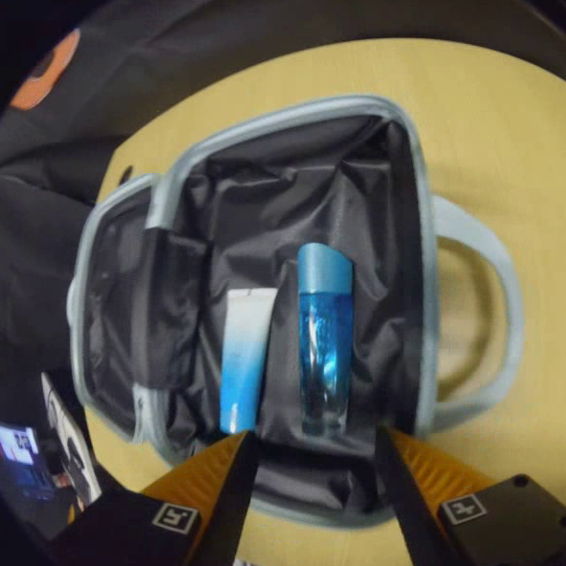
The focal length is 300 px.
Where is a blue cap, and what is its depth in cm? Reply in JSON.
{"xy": [326, 268], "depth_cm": 20.0}
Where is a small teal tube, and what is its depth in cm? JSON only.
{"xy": [250, 301], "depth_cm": 24.7}
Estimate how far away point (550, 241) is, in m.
0.180
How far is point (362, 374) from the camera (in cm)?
20.4
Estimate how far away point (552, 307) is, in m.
0.178
